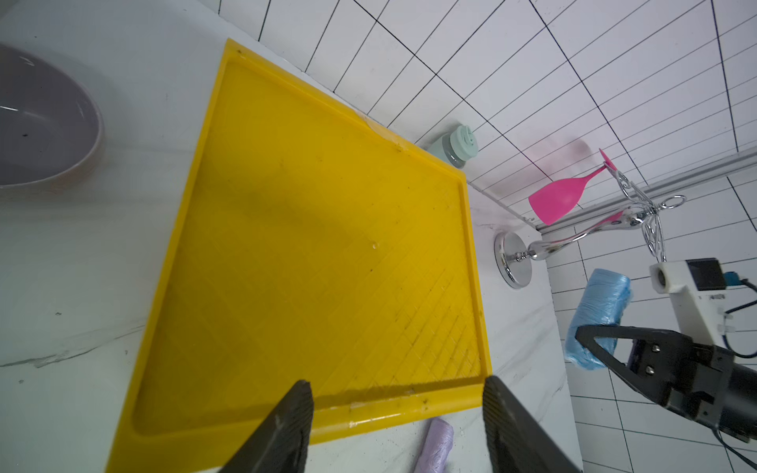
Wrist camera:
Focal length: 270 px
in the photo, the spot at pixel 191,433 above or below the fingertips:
below
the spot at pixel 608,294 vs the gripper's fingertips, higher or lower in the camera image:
higher
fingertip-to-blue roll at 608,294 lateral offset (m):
right: 0.244
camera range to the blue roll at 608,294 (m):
0.299
